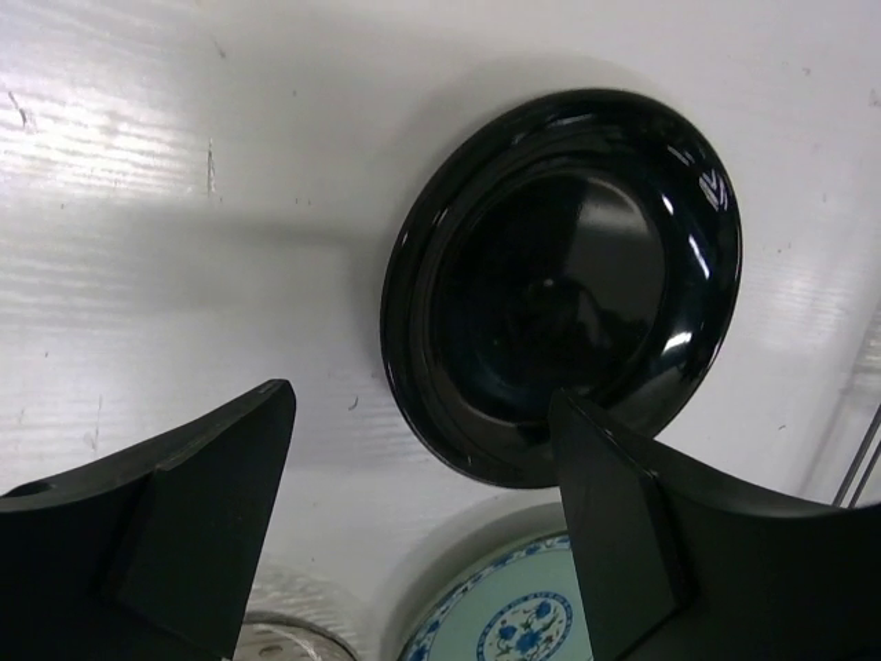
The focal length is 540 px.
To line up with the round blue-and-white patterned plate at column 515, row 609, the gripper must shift right.
